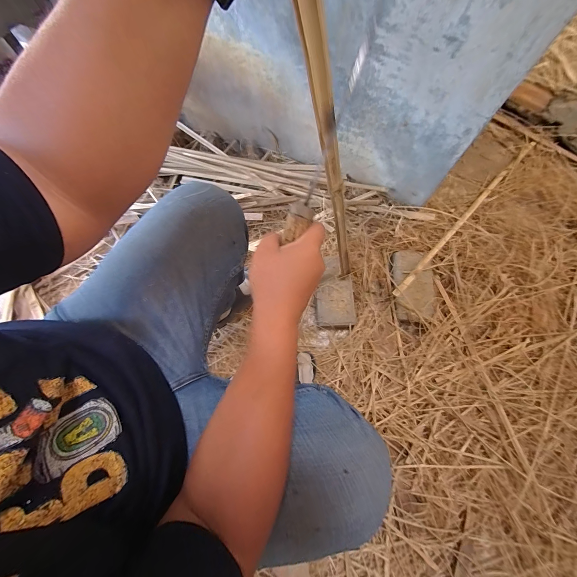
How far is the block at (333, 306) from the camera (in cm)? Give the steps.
Edges: (335, 278), (335, 328)
Real span ≈ 14.9 cm
Span in pixels = 328 − 278 = 50 px
Focal length ≈ 250 px
Distance from the camera = focal length × real span ÷ span in pixels = 250 × 14.9 ÷ 50 = 74.5 cm
